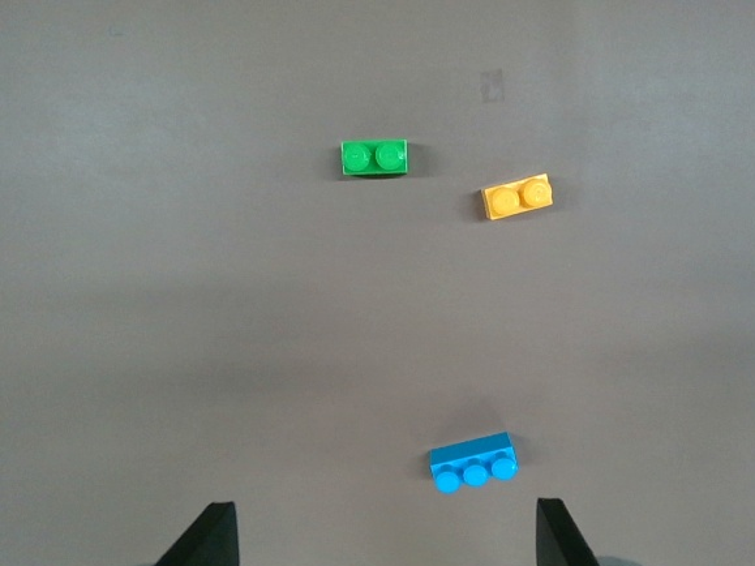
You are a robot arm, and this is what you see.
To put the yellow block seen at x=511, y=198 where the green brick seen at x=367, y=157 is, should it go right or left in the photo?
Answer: left
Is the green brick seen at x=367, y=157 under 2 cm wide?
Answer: no
